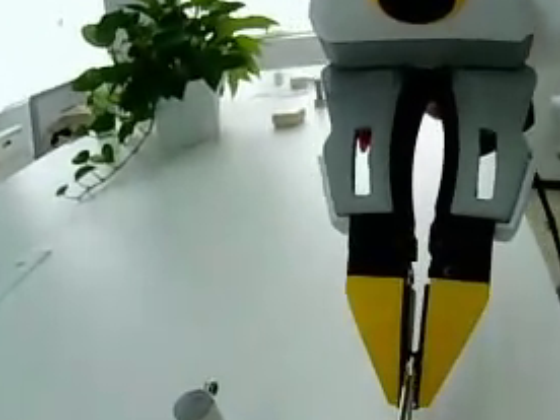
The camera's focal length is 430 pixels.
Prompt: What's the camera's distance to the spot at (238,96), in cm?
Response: 136.7 centimeters

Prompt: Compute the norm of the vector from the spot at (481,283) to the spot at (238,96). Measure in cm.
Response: 131.7 centimeters

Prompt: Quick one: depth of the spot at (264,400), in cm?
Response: 24.3 centimeters

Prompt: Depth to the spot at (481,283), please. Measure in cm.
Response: 12.7 centimeters

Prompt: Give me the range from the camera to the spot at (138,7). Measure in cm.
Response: 74.6 centimeters

